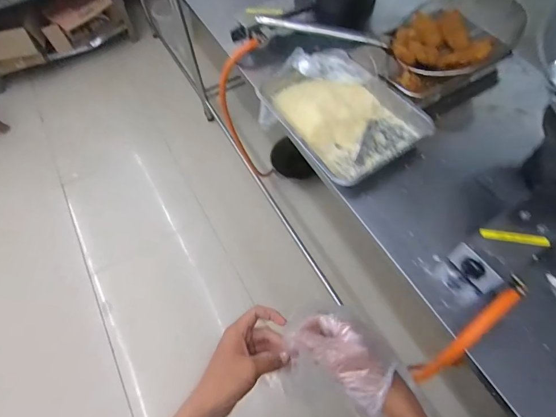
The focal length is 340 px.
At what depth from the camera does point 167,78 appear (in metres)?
2.43

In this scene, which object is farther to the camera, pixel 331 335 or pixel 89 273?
pixel 89 273

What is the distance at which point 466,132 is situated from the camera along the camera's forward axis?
970mm

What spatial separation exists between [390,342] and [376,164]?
0.93 meters

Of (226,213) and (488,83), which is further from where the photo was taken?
(226,213)

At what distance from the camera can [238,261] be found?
1732 millimetres

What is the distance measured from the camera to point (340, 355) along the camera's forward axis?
389 millimetres

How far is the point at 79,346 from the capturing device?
1.81 meters

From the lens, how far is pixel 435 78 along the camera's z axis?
2.774 ft

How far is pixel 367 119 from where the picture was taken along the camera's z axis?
2.751ft

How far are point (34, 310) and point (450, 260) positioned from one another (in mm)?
1990

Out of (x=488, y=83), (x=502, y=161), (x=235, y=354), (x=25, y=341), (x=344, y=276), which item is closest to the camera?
(x=235, y=354)

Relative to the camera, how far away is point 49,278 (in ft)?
5.96

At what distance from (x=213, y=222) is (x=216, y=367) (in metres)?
1.57

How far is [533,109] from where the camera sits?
0.83 m

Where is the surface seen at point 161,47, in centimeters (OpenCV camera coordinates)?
(-89.4, -123.9, 256.1)

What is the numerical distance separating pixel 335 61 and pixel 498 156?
19.63 inches

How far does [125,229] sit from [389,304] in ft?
5.40

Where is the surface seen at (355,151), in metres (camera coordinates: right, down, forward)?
(0.189, -0.140, 0.815)

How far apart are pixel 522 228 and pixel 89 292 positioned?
1.85m

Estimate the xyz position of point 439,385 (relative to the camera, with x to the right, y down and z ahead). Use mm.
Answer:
(587, 645, 1228)

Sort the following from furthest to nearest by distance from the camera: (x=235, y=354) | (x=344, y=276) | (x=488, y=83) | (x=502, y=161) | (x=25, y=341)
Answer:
(x=25, y=341)
(x=344, y=276)
(x=488, y=83)
(x=502, y=161)
(x=235, y=354)

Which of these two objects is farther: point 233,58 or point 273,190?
point 273,190
